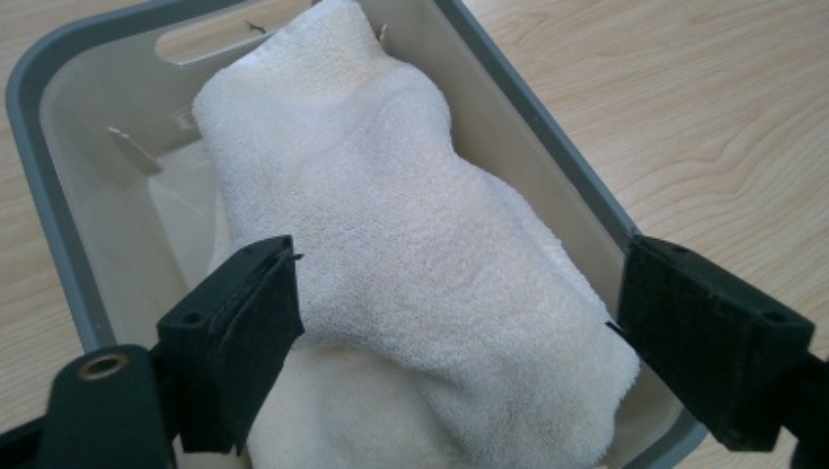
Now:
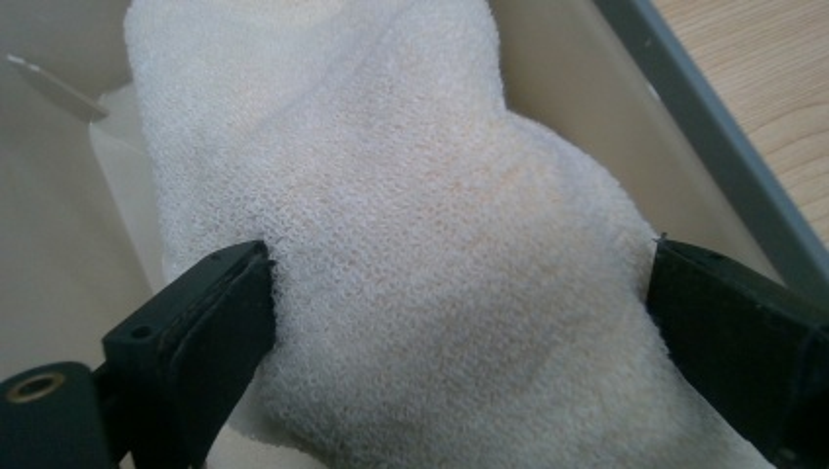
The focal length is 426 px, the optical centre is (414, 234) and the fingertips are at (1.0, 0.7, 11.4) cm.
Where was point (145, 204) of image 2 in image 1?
[188, 236]
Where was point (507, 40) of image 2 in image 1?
[455, 115]
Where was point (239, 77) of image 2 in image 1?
[288, 131]
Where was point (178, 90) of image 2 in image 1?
[248, 138]
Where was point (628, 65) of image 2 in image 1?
[528, 132]
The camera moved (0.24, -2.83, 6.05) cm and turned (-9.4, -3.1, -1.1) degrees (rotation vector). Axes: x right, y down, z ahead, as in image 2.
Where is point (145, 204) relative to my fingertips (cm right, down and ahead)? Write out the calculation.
Match in image 1: (188, 236)
Lens distortion: small
Without the rotation = (188, 236) rotated by (9.4, 3.1, 1.1) degrees = (215, 162)
Disparity in x = 215 - 145 = 70 px
Pixels from centre = 215 - 414 = -199 px
Depth = (focal length * move right - pixels from centre * move ahead) / disparity = (426 * 0.24 - (-199) * 6.05) / 70 = (102.24 - (-1203.95)) / 70 = 1306.19 / 70 = 18.7 cm
Right of the camera ~ -12.0 cm
Down from the camera ~ -1.4 cm
Offset = (right, down, depth) - fingertips = (-12.0, -1.4, 18.7) - (1.0, 0.7, 11.4) = (-13.0, -2.1, 7.3) cm
Between the fingers? no
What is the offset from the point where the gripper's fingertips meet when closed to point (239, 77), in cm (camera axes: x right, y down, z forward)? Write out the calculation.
Match in image 1: (288, 131)
Lens distortion: small
Without the rotation = (288, 131) rotated by (9.4, 3.1, 1.1) degrees = (309, 53)
Disparity in x = 309 - 239 = 70 px
Pixels from centre = 309 - 414 = -105 px
Depth = (focal length * move right - pixels from centre * move ahead) / disparity = (426 * 0.24 - (-105) * 6.05) / 70 = (102.24 - (-635.25)) / 70 = 737.49 / 70 = 10.5 cm
Right of the camera = (x - centre x) * depth / focal length = (239 - 414) * 10.5 / 426 = -4.3 cm
Down from the camera = (y - centre y) * depth / focal length = (77 - 234) * 10.5 / 426 = -3.9 cm
Offset = (right, down, depth) - fingertips = (-4.3, -3.9, 10.5) - (1.0, 0.7, 11.4) = (-5.3, -4.6, -0.9) cm
Between the fingers? no
